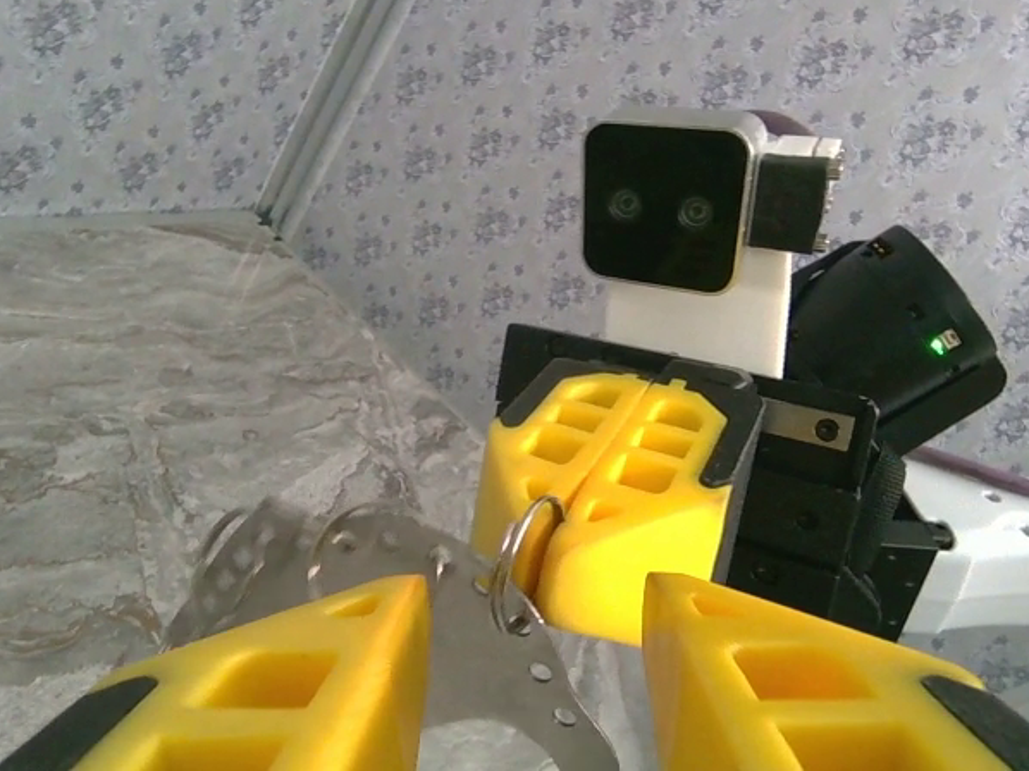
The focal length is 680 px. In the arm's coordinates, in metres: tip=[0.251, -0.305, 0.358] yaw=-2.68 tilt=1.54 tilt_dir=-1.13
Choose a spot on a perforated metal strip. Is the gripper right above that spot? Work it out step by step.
Perforated metal strip: at (456, 592)
Where the gripper would land: below the image
Offset right in the image: about -0.005 m
Offset up in the image: about 0.013 m
Image right, in the arm's axes = (cos(yaw), sin(yaw)) = (cos(-2.68), sin(-2.68)) = (-0.895, -0.445)
Image up, in the arm's axes = (-sin(yaw), cos(yaw)) = (0.445, -0.895)
Move = offset right * image right + offset up * image up = -0.005 * (-0.895, -0.445) + 0.013 * (0.445, -0.895) = (0.010, -0.009) m
New position = tip + move = (0.251, -0.305) + (0.010, -0.009) = (0.261, -0.314) m
Length of the move = sqrt(0.010^2 + (-0.009)^2) = 0.013 m
Lined up (within 0.02 m)? 0.013 < 0.02, so yes
